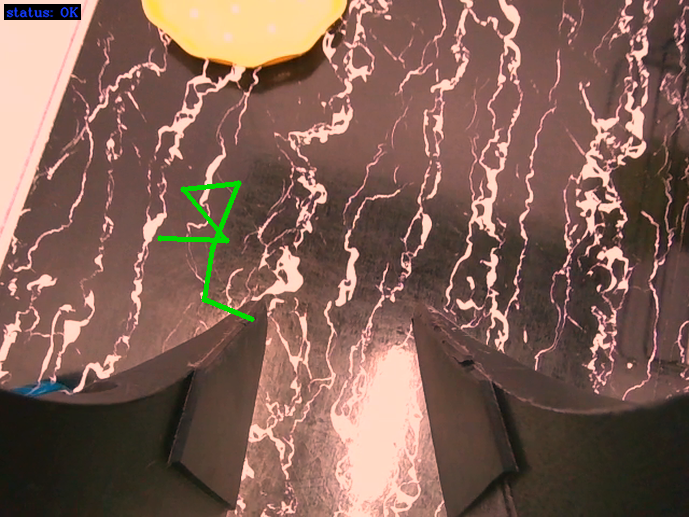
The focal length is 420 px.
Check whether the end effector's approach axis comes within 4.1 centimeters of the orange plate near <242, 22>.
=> No
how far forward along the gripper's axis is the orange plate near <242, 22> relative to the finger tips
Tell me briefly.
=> Approximately 33.3 centimeters.
